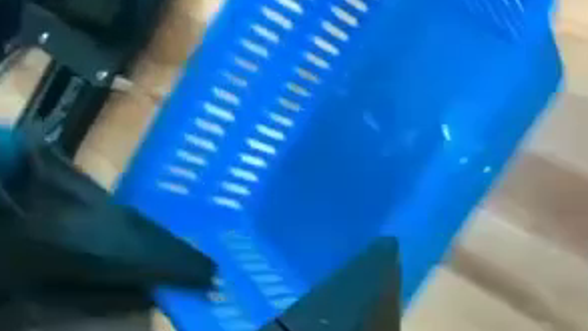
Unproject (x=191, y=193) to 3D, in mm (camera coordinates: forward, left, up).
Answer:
(275, 39, -11)

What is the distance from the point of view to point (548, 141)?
37.4cm

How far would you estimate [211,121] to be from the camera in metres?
0.274

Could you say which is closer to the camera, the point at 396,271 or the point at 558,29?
the point at 396,271

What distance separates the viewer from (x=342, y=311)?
0.251 feet

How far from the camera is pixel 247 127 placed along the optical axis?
282mm

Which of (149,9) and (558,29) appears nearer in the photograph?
(558,29)

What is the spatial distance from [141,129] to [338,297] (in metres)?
0.549

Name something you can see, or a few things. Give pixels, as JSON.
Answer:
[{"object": "basket", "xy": [368, 107]}]

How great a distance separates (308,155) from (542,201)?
166 mm

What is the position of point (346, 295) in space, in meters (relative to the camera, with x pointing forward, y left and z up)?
(0.081, -0.007, -0.016)

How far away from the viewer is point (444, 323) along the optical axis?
1.270 feet

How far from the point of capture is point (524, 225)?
0.370 m

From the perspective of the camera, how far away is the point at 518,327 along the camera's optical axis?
35.7 cm

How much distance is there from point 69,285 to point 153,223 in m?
0.033

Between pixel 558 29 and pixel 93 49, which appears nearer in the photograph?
pixel 558 29

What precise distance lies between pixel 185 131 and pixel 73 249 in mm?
64

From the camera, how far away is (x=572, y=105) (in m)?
0.370
